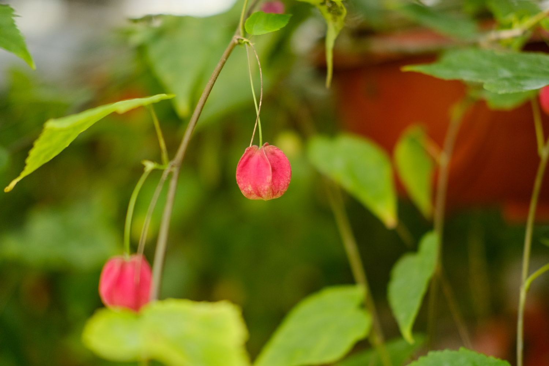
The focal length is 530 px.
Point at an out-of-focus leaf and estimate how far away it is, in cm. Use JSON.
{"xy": [71, 130], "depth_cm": 18.8}
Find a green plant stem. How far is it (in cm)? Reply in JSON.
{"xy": [176, 167], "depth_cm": 20.5}
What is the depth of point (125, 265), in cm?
24.0
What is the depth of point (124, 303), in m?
0.235
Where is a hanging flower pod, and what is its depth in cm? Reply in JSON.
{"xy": [263, 173], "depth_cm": 19.1}
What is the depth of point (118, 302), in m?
0.235
